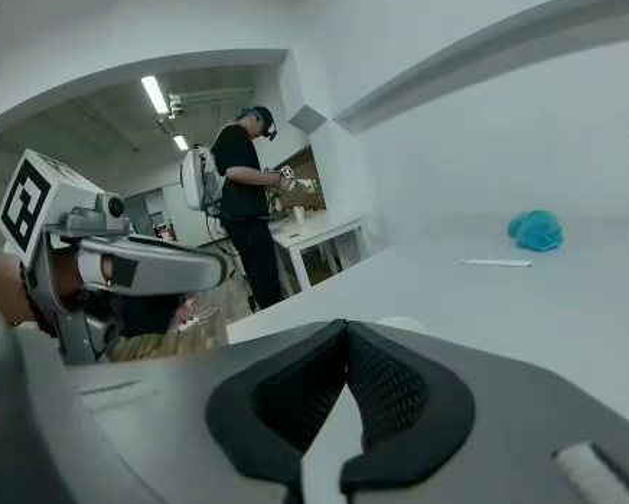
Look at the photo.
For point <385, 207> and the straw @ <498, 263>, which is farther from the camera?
point <385, 207>
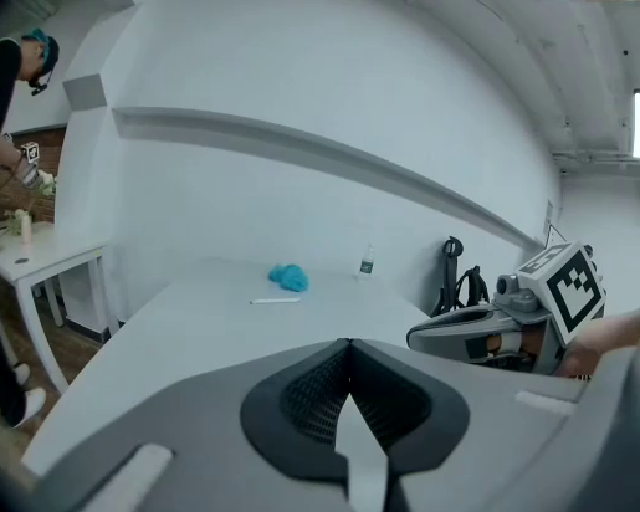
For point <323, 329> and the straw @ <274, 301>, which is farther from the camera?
the straw @ <274, 301>
